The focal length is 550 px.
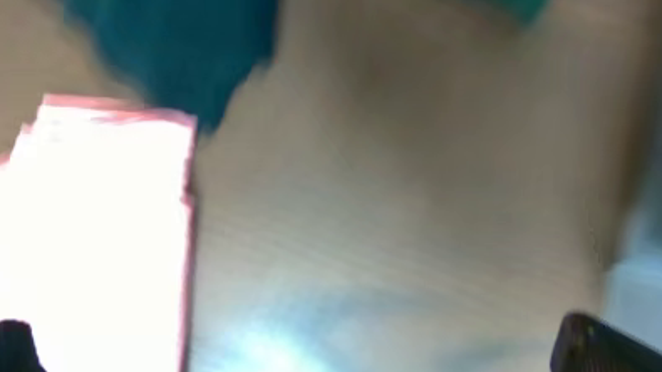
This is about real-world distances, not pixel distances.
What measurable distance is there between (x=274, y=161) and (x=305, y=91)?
4.9cm

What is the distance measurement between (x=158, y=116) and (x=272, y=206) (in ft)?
0.307

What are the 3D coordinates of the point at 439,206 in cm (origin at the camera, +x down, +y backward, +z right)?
(1.2, -33.6, 6.4)

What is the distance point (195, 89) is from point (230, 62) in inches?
1.08

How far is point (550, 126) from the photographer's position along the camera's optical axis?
33.5 cm

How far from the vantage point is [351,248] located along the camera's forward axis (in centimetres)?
33.8

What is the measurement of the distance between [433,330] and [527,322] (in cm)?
5.3

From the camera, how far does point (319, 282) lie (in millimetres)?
338

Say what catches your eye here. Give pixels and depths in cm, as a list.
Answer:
- pink garment (77,267): 32.8 cm

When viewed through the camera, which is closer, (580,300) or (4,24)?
(580,300)

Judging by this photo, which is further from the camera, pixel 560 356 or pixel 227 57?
pixel 227 57

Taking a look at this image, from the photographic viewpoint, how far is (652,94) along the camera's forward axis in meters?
0.332

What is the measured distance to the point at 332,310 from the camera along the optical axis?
1.103 feet

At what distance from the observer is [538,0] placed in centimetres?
32.8

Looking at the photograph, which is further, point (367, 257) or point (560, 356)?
point (367, 257)

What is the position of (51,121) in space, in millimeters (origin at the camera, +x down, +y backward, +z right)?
(-43, -346, -187)

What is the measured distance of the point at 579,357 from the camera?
0.093m

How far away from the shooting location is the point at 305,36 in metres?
0.346
